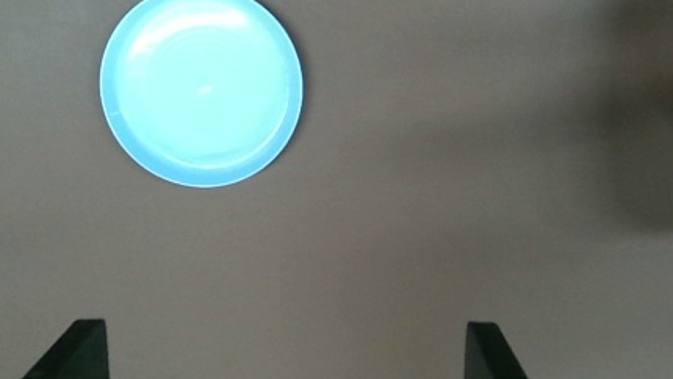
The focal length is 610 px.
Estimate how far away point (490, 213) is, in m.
0.59
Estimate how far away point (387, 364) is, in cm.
61.8
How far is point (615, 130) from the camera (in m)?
0.57
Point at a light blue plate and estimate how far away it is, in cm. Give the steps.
Pixel: (199, 69)
Endpoints: (100, 86), (302, 86)
Apparent size = 302 - 100 = 202 px
True size: about 18.6 cm
Depth = focal length * true size / apparent size = 610 * 18.6 / 202 = 56.2 cm
